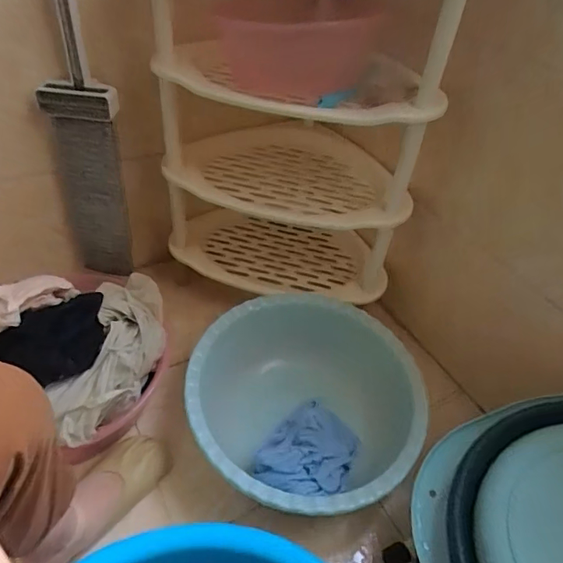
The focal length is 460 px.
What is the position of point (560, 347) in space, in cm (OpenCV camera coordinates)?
(42.5, 9.8, 72.7)

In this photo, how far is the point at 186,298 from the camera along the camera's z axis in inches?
40.43

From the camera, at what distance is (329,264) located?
39.90 inches

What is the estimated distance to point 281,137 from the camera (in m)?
0.962

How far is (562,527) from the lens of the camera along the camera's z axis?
0.540m

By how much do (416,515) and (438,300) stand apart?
0.401 m

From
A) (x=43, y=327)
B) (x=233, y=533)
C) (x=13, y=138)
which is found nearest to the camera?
(x=233, y=533)

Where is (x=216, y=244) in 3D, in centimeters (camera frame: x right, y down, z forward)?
(-14.7, -8.4, 102.5)

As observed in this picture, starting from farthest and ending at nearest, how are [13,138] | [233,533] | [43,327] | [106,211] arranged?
[106,211]
[13,138]
[43,327]
[233,533]

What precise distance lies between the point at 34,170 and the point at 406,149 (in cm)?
63.9

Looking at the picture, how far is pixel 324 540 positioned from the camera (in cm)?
72.8

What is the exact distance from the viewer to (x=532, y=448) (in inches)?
23.30

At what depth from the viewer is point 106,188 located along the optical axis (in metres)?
0.820

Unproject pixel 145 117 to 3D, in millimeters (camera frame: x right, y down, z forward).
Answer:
(-238, -287, 779)

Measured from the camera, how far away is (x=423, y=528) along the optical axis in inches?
24.50

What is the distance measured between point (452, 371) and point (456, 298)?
0.139m

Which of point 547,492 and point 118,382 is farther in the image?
point 118,382

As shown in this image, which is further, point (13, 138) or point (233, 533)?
point (13, 138)

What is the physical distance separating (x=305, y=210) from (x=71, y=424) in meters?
0.497

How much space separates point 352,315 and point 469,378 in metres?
0.248

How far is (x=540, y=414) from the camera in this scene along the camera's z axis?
2.027 feet

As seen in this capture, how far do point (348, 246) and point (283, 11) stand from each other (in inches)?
19.81
